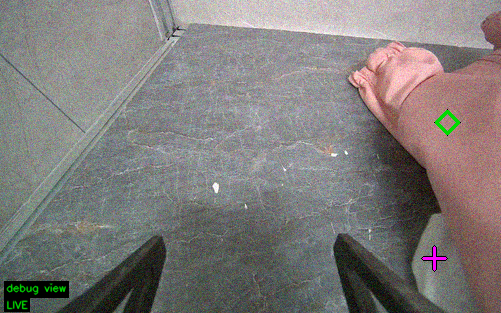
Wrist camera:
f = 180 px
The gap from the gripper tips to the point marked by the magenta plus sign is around 13.5 cm.
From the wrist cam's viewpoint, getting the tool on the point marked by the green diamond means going up.
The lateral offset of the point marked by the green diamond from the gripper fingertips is 14.7 cm to the right.
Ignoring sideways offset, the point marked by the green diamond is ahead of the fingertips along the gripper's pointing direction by 6.0 cm.
